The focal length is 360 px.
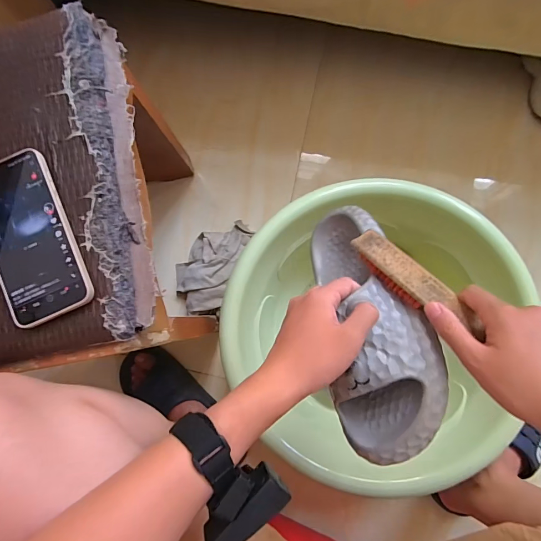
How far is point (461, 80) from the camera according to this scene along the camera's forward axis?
785 millimetres

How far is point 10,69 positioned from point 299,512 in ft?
2.695

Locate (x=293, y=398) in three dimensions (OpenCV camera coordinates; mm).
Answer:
(19, 105, 294)

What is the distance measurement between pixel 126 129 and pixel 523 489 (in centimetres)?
70.9

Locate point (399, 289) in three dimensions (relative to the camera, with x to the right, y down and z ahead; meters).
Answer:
(0.129, 0.019, 0.363)

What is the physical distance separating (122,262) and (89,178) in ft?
0.299

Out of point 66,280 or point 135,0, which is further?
point 135,0

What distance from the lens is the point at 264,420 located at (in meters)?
0.283

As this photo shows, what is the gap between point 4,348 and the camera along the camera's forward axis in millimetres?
354

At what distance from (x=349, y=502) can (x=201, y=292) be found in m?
0.502

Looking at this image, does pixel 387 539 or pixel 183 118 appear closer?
pixel 387 539

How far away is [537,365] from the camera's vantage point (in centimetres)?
27.1

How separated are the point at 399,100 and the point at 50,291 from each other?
76.5 centimetres

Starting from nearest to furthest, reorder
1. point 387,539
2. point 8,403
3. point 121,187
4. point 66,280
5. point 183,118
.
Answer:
point 8,403 → point 66,280 → point 121,187 → point 387,539 → point 183,118

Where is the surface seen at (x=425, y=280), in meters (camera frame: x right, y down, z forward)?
(0.154, 0.010, 0.363)

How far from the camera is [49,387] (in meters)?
0.316

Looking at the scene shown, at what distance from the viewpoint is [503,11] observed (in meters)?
0.602

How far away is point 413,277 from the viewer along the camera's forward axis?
36.7cm

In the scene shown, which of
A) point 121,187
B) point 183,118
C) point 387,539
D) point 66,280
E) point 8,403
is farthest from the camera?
point 183,118

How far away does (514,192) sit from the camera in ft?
2.406

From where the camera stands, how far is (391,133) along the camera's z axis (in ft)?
2.568

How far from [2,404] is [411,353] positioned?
0.342 metres

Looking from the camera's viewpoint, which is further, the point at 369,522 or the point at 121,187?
the point at 369,522
